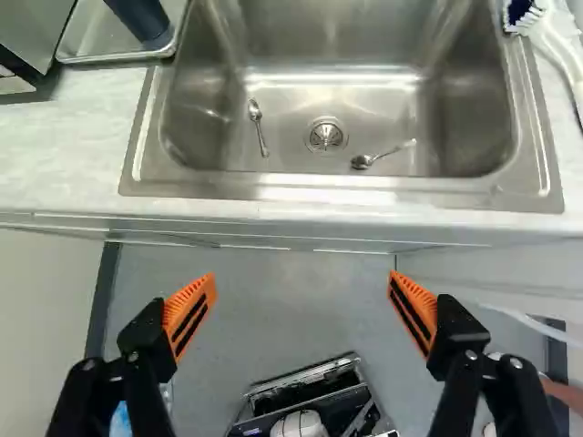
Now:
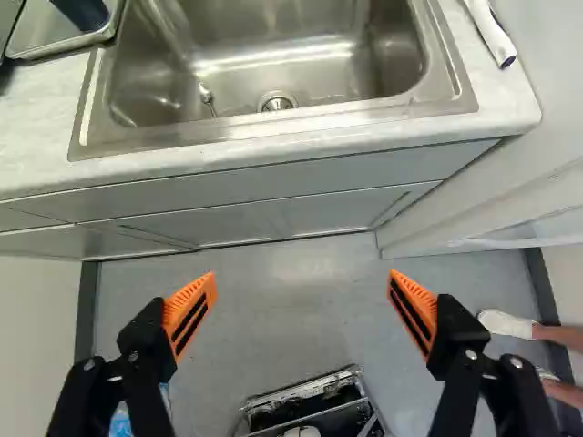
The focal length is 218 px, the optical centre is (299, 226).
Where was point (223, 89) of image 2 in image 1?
[273, 108]
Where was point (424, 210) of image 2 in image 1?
[460, 262]
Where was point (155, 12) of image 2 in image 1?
[215, 19]
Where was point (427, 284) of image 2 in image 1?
hidden
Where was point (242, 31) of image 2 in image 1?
[303, 49]
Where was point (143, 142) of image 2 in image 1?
[196, 188]
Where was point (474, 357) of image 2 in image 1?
on the gripper
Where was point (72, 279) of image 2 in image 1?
[94, 256]
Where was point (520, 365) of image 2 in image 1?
on the gripper
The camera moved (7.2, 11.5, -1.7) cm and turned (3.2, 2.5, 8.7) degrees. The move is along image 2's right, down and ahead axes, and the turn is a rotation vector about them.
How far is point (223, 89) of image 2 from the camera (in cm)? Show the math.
In image 1: (273, 108)
Lens distortion: small
With the camera's turn undone = (273, 108) rotated by (-3.2, -2.5, -8.7) degrees = (248, 128)
Disparity in y = 128 - 89 = 39 px
Pixels from centre = 128 - 226 = -98 px
Depth = (focal length * move down - pixels from centre * move ahead) / disparity = (218 * 11.5 - (-98) * (-1.7)) / 39 = (2507 - 166.6) / 39 = 2340.4 / 39 = 60.0 cm
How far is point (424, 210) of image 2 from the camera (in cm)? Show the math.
In image 1: (460, 262)
Lens distortion: small
With the camera's turn undone = (460, 262) rotated by (-3.2, -2.5, -8.7) degrees = (451, 250)
Disparity in y = 250 - 210 = 40 px
Pixels from centre = 250 - 226 = 24 px
Depth = (focal length * move down - pixels from centre * move ahead) / disparity = (218 * 11.5 - 24 * (-1.7)) / 40 = (2507 - (-40.8)) / 40 = 2547.8 / 40 = 63.7 cm
